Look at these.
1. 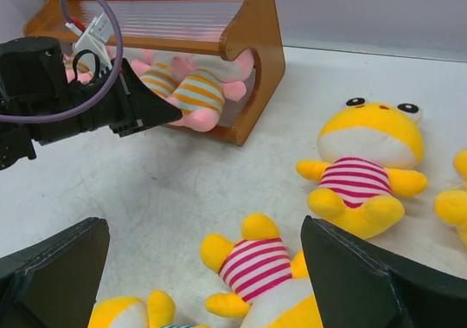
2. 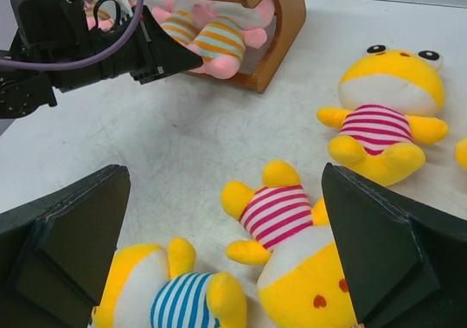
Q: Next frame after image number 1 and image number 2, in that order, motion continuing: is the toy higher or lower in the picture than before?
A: Higher
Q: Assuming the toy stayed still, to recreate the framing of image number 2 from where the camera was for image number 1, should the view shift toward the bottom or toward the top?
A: Toward the bottom
